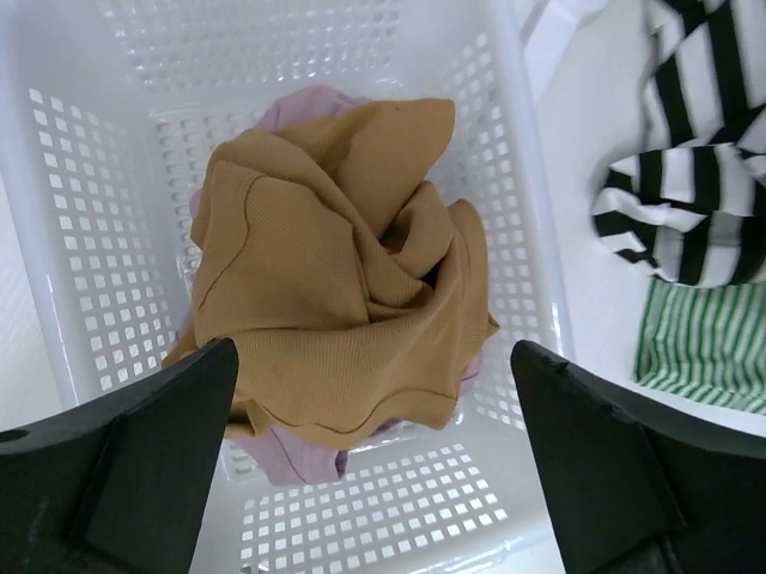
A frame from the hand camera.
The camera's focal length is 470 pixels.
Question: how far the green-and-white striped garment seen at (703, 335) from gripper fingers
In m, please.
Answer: Roughly 0.360 m.

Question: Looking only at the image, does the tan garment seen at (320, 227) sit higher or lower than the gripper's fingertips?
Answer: Higher.

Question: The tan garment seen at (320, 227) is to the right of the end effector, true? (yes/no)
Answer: No.

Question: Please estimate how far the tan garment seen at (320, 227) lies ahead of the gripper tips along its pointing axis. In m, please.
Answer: Roughly 0.073 m.

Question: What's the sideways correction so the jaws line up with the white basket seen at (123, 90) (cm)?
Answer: 15.9 cm left.

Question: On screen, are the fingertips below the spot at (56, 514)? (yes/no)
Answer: No.

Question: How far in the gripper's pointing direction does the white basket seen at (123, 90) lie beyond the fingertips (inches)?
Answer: Roughly 7.7 in.

